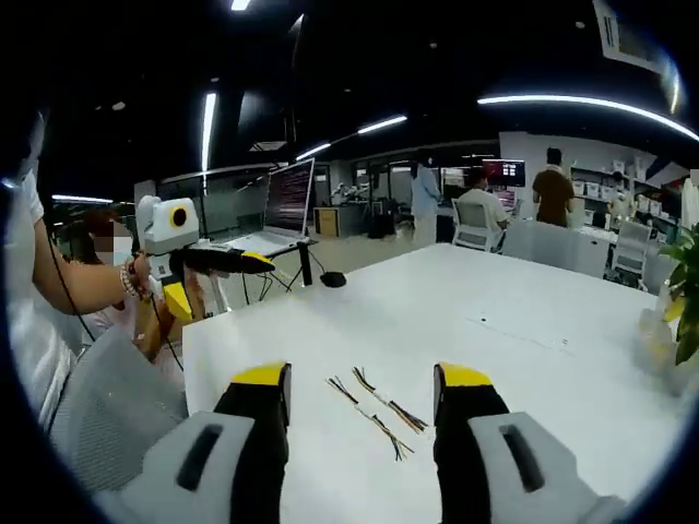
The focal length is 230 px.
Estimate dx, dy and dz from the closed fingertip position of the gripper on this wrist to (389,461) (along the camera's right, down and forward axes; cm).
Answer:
(2.6, 17.4, 6.6)

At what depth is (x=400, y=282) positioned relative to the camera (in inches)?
28.04

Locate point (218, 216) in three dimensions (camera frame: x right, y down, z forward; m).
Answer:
(-3.472, -1.204, 4.932)

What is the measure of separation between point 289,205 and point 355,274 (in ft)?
1.071

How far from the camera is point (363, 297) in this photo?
24.82 inches

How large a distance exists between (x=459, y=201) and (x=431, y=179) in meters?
0.715

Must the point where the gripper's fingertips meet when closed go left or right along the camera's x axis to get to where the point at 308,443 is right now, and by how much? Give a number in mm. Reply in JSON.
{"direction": "left", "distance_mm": 73}

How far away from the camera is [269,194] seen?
0.874m

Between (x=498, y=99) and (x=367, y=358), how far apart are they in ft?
13.559

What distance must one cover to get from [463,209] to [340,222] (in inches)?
130.79

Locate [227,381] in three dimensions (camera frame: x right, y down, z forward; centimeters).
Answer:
(-22.8, 20.5, 31.9)

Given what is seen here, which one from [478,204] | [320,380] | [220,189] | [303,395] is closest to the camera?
[303,395]

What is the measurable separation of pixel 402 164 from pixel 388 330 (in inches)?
206.35

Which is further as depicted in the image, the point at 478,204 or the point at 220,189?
the point at 220,189

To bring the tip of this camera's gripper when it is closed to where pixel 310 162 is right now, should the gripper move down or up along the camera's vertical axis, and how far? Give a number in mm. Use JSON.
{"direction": "up", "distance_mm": 368}

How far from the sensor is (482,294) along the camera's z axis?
1.917 feet

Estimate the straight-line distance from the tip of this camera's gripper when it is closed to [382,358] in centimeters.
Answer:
28.1

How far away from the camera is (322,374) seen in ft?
1.151

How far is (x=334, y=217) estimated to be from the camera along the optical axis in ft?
16.713

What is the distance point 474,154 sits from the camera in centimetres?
444.2

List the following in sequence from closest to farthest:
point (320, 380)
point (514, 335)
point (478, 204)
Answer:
point (320, 380), point (514, 335), point (478, 204)

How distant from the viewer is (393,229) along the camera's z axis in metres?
5.052

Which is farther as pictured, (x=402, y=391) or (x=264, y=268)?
(x=402, y=391)

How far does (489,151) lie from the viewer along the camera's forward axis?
13.860ft

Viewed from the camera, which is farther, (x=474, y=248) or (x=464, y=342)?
(x=474, y=248)

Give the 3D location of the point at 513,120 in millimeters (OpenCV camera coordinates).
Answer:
(3389, -3127, 3379)

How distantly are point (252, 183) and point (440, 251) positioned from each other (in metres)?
5.575
